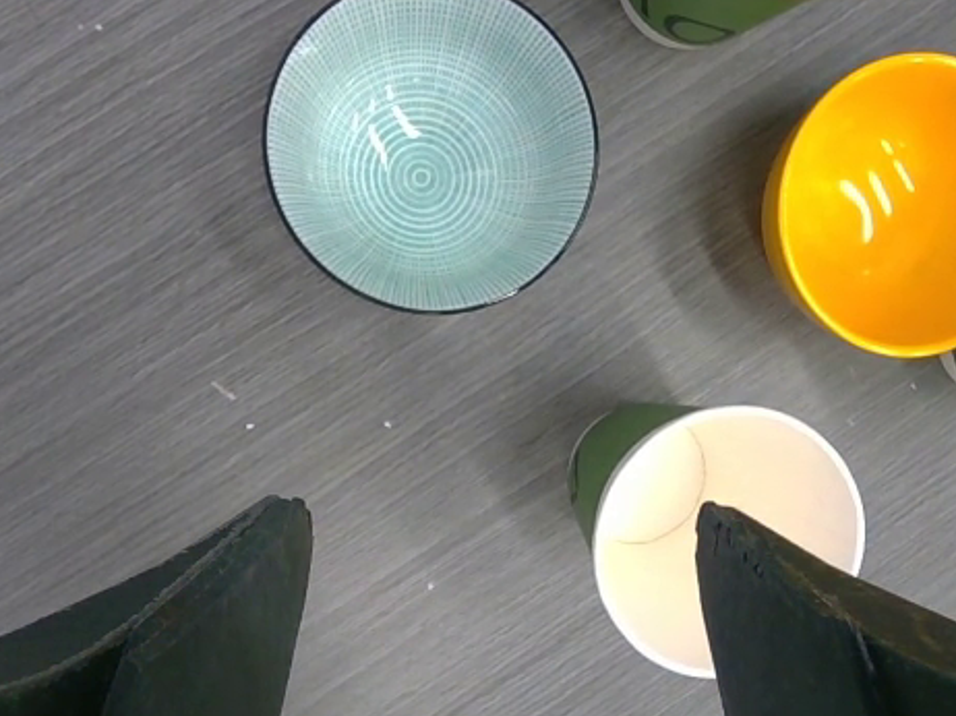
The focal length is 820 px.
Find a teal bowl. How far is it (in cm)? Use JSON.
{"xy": [431, 139], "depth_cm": 31.5}
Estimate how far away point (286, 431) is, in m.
0.335
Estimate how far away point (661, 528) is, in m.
0.357
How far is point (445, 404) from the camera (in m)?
0.343
